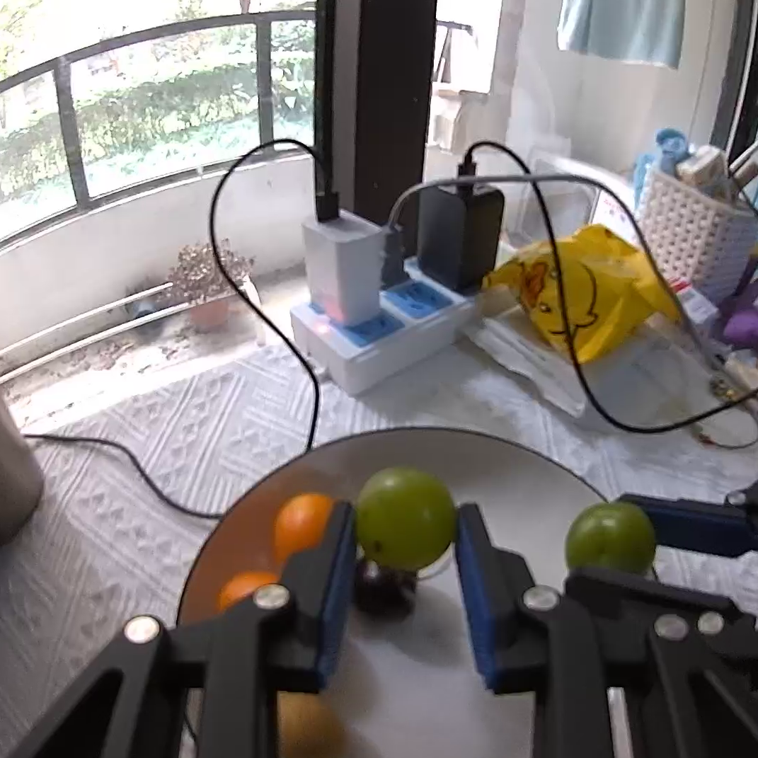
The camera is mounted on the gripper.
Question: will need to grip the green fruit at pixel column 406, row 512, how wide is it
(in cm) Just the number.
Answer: 2.7

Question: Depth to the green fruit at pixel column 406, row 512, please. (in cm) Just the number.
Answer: 10.9

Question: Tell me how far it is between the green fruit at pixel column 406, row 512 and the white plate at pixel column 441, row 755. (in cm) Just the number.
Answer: 9.5

